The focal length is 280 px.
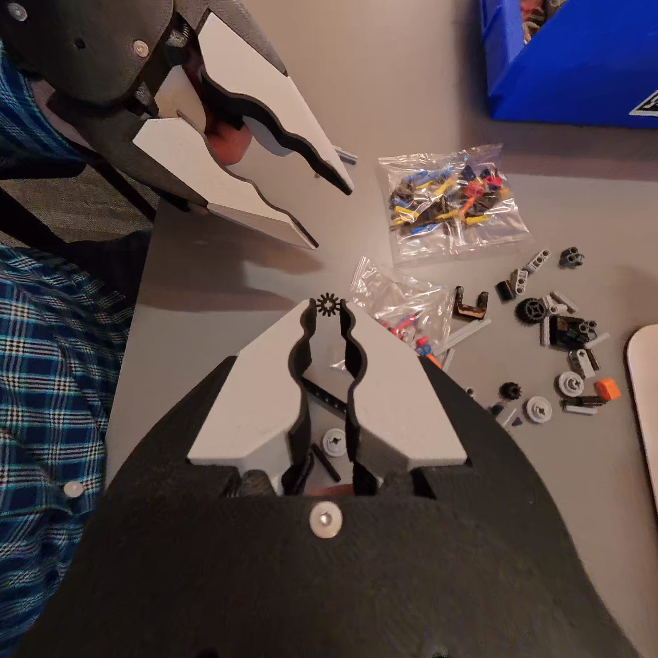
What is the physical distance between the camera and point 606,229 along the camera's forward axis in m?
0.243

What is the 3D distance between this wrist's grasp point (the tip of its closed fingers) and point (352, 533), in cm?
11.6

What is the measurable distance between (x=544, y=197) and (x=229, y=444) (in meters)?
0.317

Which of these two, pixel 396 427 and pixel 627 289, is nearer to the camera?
pixel 396 427

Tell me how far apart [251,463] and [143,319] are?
8.03 inches

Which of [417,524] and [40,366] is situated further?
[40,366]

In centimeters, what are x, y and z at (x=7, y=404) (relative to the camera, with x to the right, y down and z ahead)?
(-17.1, 4.0, 14.7)

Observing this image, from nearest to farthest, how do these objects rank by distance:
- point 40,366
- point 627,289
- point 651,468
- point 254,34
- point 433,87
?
point 254,34 → point 40,366 → point 651,468 → point 627,289 → point 433,87

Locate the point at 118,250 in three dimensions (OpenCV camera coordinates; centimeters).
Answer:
(-23.8, -8.9, 31.2)

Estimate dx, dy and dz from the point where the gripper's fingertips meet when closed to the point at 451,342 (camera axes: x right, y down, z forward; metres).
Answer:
(0.095, 0.025, 0.063)

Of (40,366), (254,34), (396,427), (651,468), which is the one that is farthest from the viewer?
(651,468)

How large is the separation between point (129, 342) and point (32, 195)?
4.635ft

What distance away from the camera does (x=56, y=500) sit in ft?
0.499

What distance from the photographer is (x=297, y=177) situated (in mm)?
244

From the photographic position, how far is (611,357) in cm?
22.1

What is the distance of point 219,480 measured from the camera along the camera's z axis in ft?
0.194

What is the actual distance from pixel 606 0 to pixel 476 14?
16.9cm

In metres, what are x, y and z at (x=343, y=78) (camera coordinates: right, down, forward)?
(0.014, -0.240, 0.265)

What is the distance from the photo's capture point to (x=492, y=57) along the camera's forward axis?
0.231 metres

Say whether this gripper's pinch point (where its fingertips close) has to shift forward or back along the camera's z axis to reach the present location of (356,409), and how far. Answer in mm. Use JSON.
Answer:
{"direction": "back", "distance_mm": 77}

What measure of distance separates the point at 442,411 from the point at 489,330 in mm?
179

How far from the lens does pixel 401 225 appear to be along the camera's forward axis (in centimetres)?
23.5

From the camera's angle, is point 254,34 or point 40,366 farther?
point 40,366

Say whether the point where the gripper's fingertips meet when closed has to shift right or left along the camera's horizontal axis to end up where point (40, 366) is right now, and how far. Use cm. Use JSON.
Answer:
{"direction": "left", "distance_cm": 17.4}

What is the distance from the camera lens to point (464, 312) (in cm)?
21.8

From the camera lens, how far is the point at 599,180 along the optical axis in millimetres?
251
